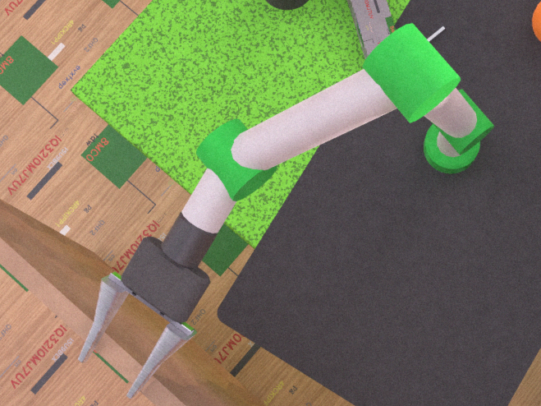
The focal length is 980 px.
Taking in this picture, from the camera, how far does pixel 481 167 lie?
126.3 cm

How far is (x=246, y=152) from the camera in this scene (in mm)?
880

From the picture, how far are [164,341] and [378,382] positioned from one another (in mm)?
372

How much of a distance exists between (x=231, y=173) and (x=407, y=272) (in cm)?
42.5

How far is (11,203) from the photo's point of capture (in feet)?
6.456

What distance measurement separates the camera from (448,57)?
1295mm

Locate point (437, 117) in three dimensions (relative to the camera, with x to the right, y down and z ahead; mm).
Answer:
(156, -79, 911)

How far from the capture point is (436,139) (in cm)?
123.9

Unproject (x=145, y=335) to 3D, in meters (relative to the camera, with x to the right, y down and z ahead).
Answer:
(-0.163, 0.174, 1.285)

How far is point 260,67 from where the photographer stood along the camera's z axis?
4.306ft

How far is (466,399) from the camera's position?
47.59 inches

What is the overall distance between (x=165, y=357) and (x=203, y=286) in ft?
0.269

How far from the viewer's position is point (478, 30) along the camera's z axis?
1299mm

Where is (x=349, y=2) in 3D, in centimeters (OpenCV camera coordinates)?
(10.5, -26.7, 130.0)

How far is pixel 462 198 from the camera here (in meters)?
1.257
